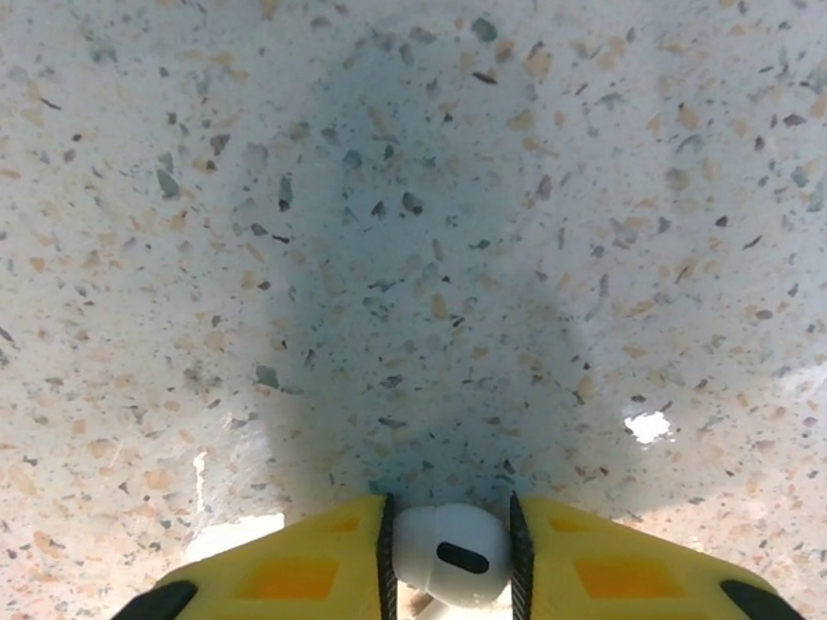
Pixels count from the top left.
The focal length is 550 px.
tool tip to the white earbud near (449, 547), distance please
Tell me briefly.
The Euclidean distance from the gripper fingertips to the white earbud near (449, 547) is 10 mm.
